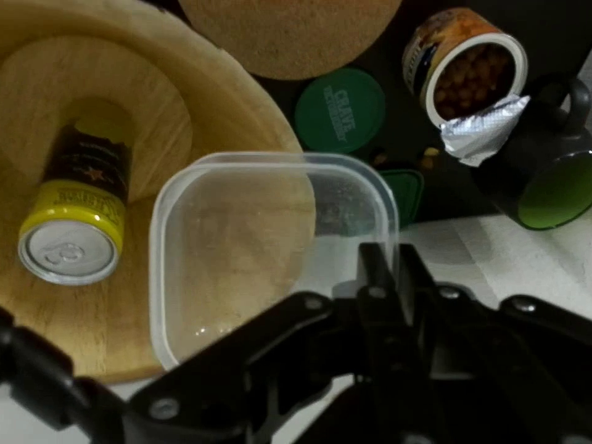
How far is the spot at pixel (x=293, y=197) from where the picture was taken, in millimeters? Approx. 196 millimeters
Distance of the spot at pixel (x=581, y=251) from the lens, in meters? Approx. 0.525 meters
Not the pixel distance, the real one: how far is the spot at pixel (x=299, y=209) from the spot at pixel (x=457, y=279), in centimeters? Approx. 34.9 centimeters
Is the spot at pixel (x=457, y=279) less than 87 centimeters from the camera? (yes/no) Yes
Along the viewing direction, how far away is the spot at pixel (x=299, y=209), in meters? Approx. 0.199 meters
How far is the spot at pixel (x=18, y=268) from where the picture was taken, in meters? Approx. 0.377 meters
